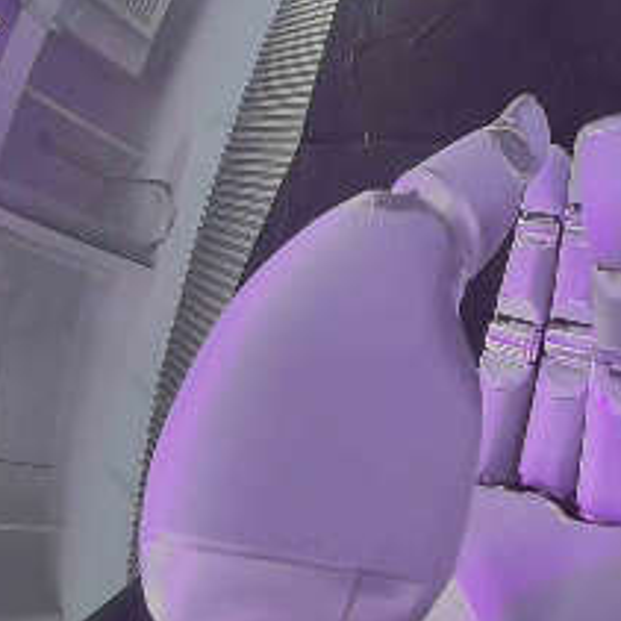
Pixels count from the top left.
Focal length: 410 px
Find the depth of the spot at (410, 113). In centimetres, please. Roughly 90.6 centimetres from the viewpoint.
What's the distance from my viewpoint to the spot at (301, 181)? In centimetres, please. The depth is 116.0 centimetres.
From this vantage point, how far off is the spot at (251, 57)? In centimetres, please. It's about 161.8 centimetres away.
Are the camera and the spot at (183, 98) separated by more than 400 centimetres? No.
